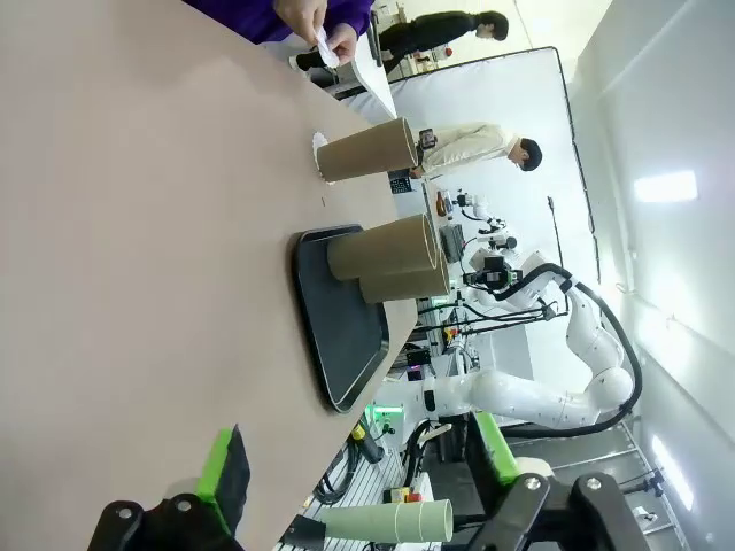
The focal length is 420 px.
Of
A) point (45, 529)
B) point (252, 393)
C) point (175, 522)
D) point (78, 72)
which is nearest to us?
point (175, 522)

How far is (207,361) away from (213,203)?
0.507ft

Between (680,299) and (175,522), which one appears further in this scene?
(680,299)

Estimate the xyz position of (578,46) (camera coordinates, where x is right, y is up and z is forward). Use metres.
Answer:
(2.177, 2.375, 3.307)

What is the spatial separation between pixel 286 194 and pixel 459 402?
72.4cm

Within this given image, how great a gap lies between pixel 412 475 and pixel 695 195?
2.74 metres

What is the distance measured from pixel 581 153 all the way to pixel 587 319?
3064 mm

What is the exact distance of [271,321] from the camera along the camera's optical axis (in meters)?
0.46

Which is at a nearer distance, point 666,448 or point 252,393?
point 252,393

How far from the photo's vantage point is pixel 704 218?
217.7 cm

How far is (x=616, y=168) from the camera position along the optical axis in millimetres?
3382

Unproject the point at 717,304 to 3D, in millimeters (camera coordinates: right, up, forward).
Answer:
(2452, -149, 2115)

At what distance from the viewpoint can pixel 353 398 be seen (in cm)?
60.9

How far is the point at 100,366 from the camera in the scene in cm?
23.0

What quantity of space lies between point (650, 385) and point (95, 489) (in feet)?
13.43

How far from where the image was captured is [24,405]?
169 millimetres

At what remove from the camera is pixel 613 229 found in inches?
137.46

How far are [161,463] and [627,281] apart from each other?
4.22 m

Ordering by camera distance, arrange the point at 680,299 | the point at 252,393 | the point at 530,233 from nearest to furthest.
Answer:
the point at 252,393 → the point at 680,299 → the point at 530,233

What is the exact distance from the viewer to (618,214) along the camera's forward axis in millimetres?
3488

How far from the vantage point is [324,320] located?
1.922ft

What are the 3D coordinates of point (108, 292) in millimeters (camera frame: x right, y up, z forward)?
(-173, -6, 250)
